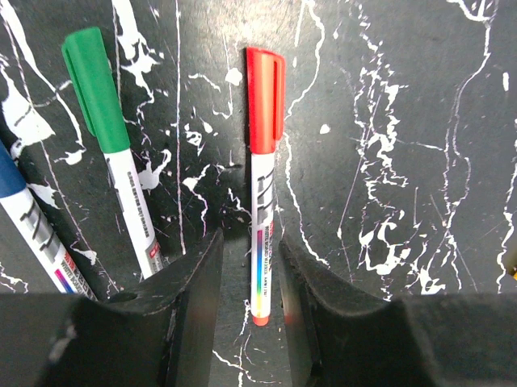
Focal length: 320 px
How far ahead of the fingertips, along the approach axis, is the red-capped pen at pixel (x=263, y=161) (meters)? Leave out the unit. 0.017
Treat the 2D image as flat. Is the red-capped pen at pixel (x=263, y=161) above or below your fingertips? Above.
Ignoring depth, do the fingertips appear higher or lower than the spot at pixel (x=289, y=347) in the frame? Higher.
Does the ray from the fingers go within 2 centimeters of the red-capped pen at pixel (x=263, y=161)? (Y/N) N.
